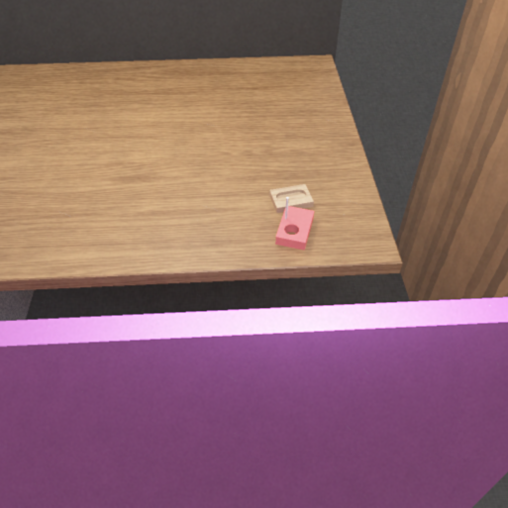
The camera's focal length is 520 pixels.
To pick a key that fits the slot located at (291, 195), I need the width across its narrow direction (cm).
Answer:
2.6
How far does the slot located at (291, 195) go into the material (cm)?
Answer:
0.7
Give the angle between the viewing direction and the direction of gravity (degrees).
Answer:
41
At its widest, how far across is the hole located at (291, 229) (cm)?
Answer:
2.6
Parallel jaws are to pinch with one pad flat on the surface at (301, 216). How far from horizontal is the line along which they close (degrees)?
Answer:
90
